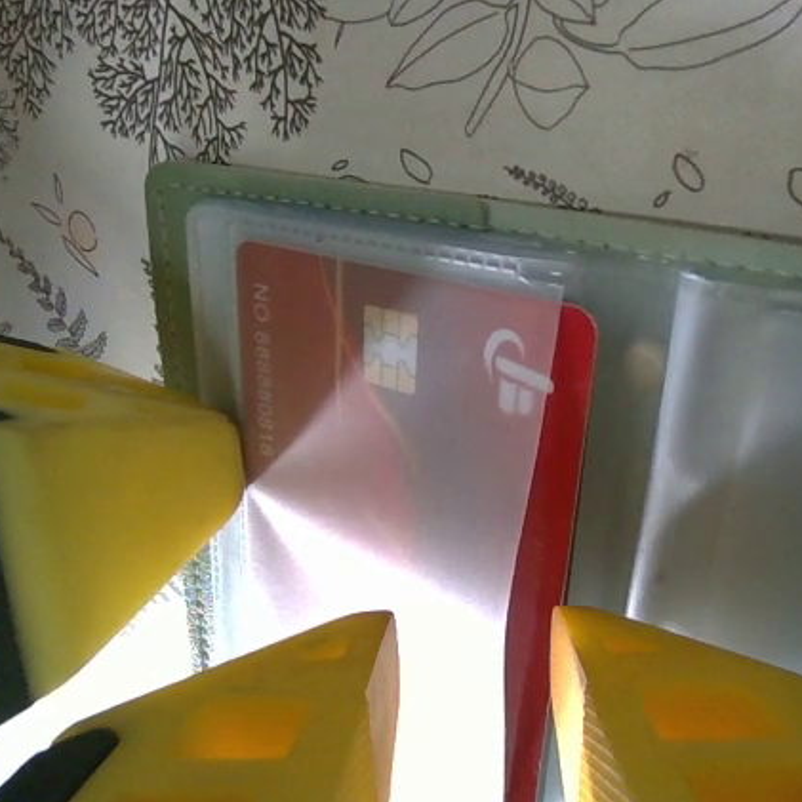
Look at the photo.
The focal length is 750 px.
**Question:** How far away along the pointing direction is the red credit card at 351,385 from the gripper fingertips (centimeters)? No need to be exact.
**Answer:** 2 cm

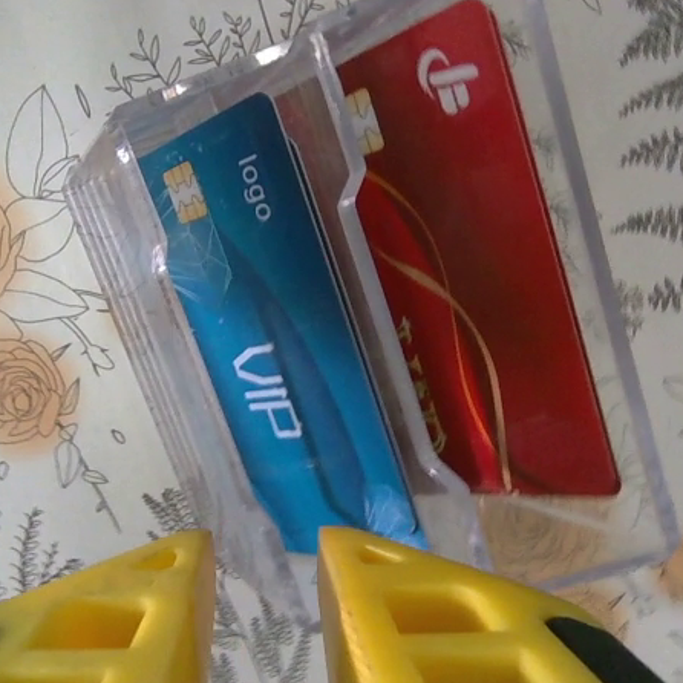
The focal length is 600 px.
**Question:** How far away along the pointing direction is the blue credit card at 271,330 from the gripper fingertips (centimeters)? No need to be exact.
**Answer:** 3 cm

